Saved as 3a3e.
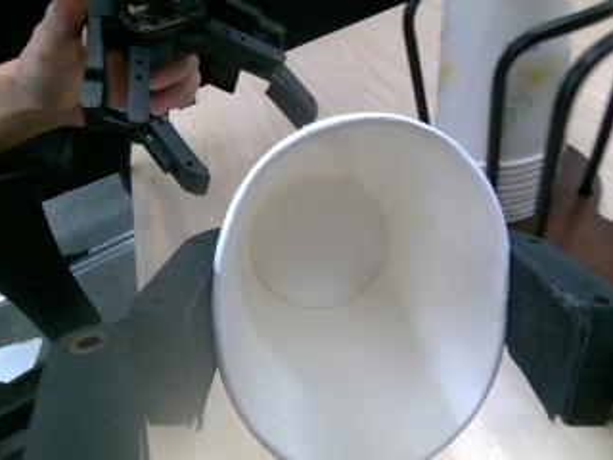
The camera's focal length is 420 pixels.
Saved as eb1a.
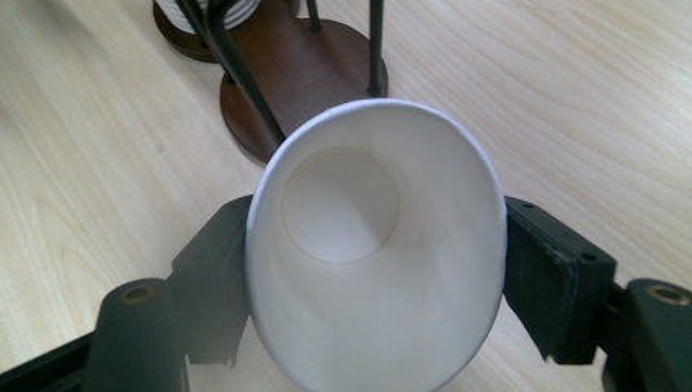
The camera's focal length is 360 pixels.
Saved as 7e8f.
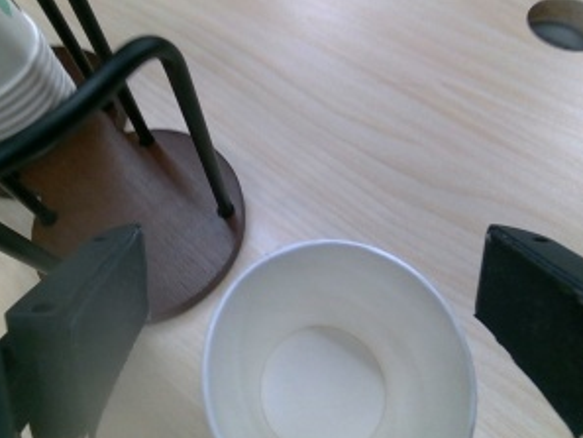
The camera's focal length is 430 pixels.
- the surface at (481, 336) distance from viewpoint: 191 mm
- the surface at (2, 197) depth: 228 mm
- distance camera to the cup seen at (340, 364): 187 mm
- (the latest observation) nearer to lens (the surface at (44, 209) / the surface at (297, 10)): the surface at (44, 209)
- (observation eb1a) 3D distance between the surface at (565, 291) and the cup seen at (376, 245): 89 mm
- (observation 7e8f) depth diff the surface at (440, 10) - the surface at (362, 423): 105 mm
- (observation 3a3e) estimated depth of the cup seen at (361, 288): 148 mm
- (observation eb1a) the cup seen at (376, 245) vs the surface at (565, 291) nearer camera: the surface at (565, 291)
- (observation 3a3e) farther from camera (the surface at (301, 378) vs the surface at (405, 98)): the surface at (405, 98)
